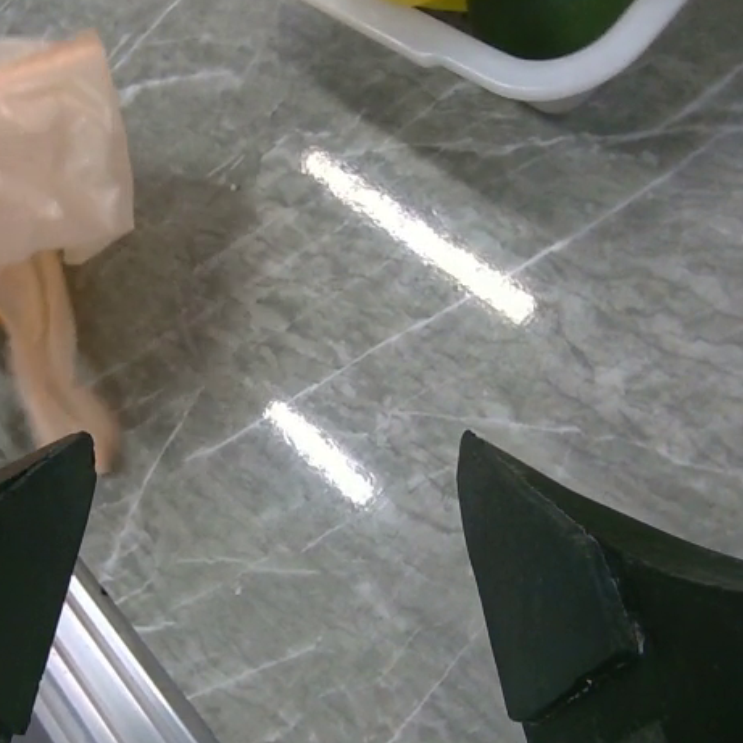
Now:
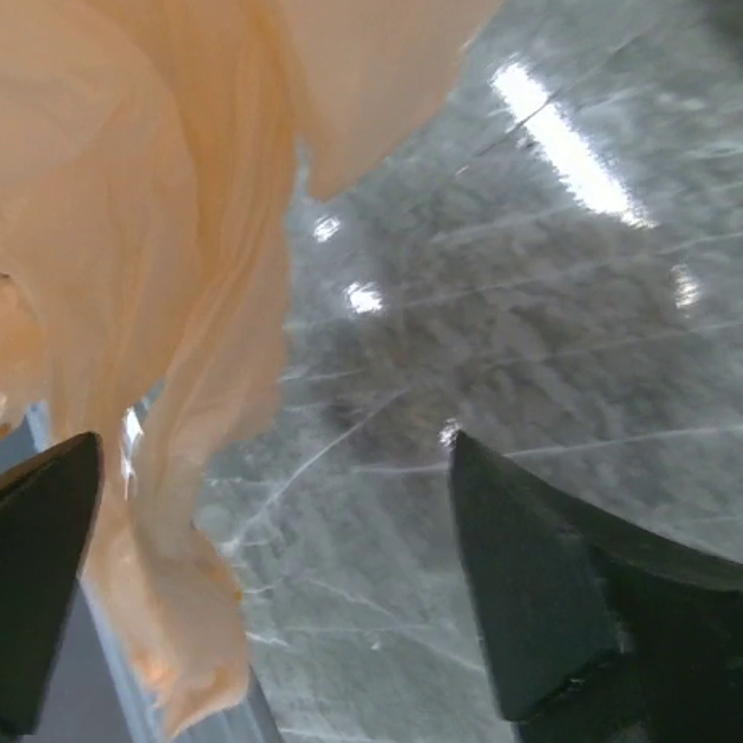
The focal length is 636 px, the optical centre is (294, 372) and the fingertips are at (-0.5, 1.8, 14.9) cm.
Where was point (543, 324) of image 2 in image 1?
[280, 304]
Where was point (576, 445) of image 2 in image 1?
[324, 379]
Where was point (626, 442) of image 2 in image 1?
[353, 364]
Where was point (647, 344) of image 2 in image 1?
[344, 293]
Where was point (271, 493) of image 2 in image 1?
[131, 505]
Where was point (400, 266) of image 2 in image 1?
[177, 298]
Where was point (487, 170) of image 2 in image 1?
[216, 212]
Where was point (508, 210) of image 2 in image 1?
[236, 235]
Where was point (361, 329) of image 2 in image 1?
[163, 353]
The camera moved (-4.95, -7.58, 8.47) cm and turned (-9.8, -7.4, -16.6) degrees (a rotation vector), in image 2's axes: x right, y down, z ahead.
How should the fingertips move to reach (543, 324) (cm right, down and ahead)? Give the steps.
Match in image 1: (280, 304)
Lens distortion: small
Corrected for the turn = (280, 304) rotated by (9.8, 7.4, 16.6) degrees = (399, 202)
Parallax in x = 399 - 543 = -144 px
Pixels from centre = 399 - 294 = 105 px
Depth = (focal length * move right - pixels from centre * move ahead) / parallax = (636 * (-4.95) - 105 * 8.47) / (-144) = (-3148.2 - 889.35) / (-144) = -4037.55 / (-144) = 28.0 cm
Right of the camera = (x - centre x) * depth / focal length = (543 - 294) * 28.0 / 636 = 11.0 cm
Down from the camera = (y - centre y) * depth / focal length = (324 - 372) * 28.0 / 636 = -2.1 cm
From the fingertips = (right, down, depth) - fingertips = (11.0, -2.1, 28.0) - (-0.5, 1.8, 14.9) = (11.5, -3.9, 13.1) cm
Between the fingers? no
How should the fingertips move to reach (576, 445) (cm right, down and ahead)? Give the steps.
Match in image 1: (324, 379)
Lens distortion: small
Corrected for the turn = (324, 379) rotated by (9.8, 7.4, 16.6) degrees = (420, 291)
Parallax in x = 420 - 576 = -156 px
Pixels from centre = 420 - 294 = 126 px
Depth = (focal length * move right - pixels from centre * move ahead) / parallax = (636 * (-4.95) - 126 * 8.47) / (-156) = (-3148.2 - 1067.22) / (-156) = -4215.42 / (-156) = 27.0 cm
Right of the camera = (x - centre x) * depth / focal length = (576 - 294) * 27.0 / 636 = 12.0 cm
Down from the camera = (y - centre y) * depth / focal length = (445 - 372) * 27.0 / 636 = 3.1 cm
From the fingertips = (right, down, depth) - fingertips = (12.0, 3.1, 27.0) - (-0.5, 1.8, 14.9) = (12.5, 1.3, 12.1) cm
Between the fingers? no
